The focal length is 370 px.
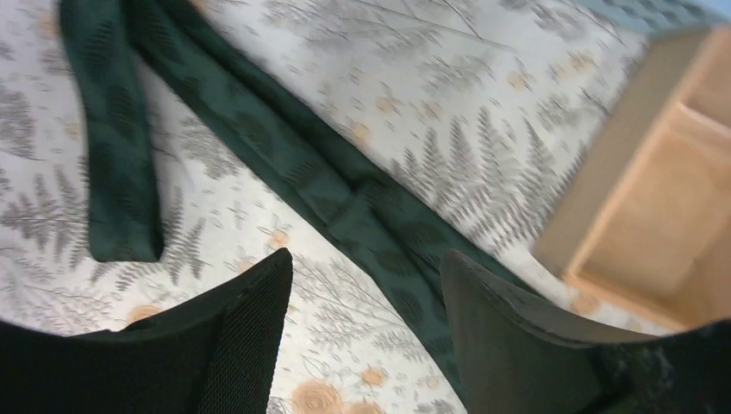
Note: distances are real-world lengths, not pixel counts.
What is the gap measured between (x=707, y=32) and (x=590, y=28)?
2.36 inches

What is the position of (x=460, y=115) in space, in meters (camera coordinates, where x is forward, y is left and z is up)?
(0.251, -0.062, 0.065)

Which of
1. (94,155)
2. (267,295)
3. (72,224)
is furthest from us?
(72,224)

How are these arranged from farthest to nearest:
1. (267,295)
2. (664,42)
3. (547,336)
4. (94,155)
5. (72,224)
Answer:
(72,224)
(94,155)
(664,42)
(267,295)
(547,336)

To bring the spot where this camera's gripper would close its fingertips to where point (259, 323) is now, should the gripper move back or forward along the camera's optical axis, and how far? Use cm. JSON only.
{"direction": "back", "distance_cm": 4.3}

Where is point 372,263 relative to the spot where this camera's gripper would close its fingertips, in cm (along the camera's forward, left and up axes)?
(11.4, -0.3, -1.9)

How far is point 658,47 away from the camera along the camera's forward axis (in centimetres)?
22.6

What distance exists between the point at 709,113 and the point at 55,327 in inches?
19.92

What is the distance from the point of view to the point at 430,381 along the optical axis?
30.0cm

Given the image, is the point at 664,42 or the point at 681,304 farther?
the point at 681,304

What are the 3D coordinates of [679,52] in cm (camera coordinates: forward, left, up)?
(20.6, -17.4, 8.9)

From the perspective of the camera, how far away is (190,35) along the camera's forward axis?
0.238 meters

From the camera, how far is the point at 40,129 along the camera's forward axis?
262 mm

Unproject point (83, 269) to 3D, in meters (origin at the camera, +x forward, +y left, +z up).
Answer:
(0.287, 0.222, -0.045)

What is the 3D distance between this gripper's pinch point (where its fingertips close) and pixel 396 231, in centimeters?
11.8

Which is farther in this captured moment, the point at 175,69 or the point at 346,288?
the point at 346,288

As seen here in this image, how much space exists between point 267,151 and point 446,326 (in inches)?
7.09

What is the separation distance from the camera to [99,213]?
242 millimetres

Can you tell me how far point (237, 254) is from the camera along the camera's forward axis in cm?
28.0

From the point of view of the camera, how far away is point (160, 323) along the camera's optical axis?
7.5 centimetres

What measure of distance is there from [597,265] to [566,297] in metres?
0.033

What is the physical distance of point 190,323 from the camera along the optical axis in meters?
0.075

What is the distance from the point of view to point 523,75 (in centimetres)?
24.4

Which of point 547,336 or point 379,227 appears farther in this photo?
point 379,227

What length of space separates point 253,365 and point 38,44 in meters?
0.286

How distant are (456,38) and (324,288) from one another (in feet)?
0.649

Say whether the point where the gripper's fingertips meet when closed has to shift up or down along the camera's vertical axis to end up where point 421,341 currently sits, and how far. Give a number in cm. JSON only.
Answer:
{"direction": "down", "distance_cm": 8.1}
